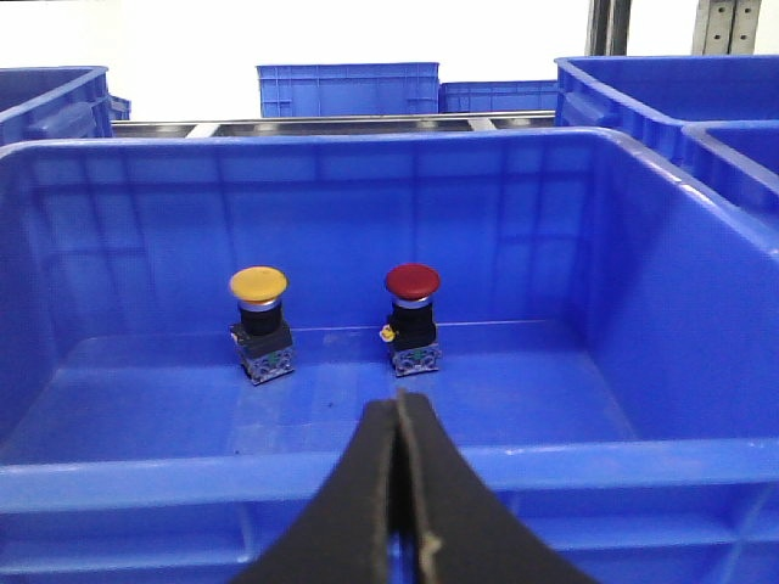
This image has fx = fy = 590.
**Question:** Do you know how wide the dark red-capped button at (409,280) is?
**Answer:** Something like 3.5 cm.

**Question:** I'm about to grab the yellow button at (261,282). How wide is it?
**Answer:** Best guess: 3.5 cm.

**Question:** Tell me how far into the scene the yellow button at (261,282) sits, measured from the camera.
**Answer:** 38.4 cm or so.

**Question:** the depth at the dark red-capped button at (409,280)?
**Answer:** The dark red-capped button at (409,280) sits about 38.7 cm away.

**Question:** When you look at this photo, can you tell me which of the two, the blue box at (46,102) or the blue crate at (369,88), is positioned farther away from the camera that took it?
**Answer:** Farther: the blue crate

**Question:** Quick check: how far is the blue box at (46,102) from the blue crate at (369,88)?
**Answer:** Roughly 66.6 cm in a straight line.

